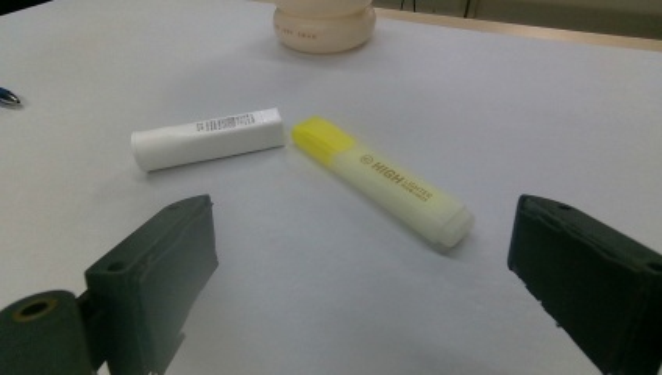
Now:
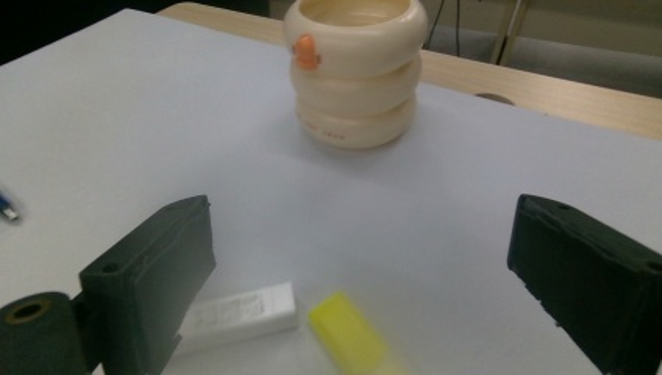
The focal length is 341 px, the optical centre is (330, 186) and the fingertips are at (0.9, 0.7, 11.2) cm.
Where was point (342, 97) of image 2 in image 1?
out of view
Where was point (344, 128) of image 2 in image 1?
[316, 30]
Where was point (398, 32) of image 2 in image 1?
out of view
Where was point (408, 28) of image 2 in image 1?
out of view
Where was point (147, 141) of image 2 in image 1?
[139, 58]
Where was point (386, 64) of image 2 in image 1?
out of view
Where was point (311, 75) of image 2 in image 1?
out of view
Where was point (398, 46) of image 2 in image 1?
out of view
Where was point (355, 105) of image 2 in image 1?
[325, 5]
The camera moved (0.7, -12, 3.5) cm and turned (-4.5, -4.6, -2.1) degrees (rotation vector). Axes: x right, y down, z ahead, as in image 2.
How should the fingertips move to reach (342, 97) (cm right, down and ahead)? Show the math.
Same point in image 1: out of view, so can't triangulate
Depth ≈ 23.6 cm
Right of the camera = (x - centre x) · depth / focal length = (342 - 330) · 23.6 / 341 = 0.8 cm
Down from the camera = (y - centre y) · depth / focal length = (97 - 186) · 23.6 / 341 = -6.2 cm
Offset = (right, down, depth) - fingertips = (0.8, -6.2, 23.6) - (0.9, 0.7, 11.2) = (-0.1, -6.9, 12.4) cm
Would the fingertips close on that exact spot? no
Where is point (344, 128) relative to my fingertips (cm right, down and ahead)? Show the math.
Same point in image 1: (316, 30)
Lens distortion: small
With the camera's turn undone = (316, 30) rotated by (4.5, 4.6, 2.1) degrees = (350, -4)
Shift in y = -4 - 128 = -132 px
Pixels from centre = -4 - 186 = -190 px
Depth = (focal length · move down - pixels from centre · move ahead) / shift = (341 · (-12) - (-190) · 3.5) / (-132) = (-4092 - (-665)) / (-132) = -3427 / (-132) = 26.0 cm
Right of the camera = (x - centre x) · depth / focal length = (344 - 330) · 26.0 / 341 = 1.1 cm
Down from the camera = (y - centre y) · depth / focal length = (128 - 186) · 26.0 / 341 = -4.4 cm
Offset = (right, down, depth) - fingertips = (1.1, -4.4, 26.0) - (0.9, 0.7, 11.2) = (0.2, -5.1, 14.8) cm
Would the fingertips close on that exact spot? no
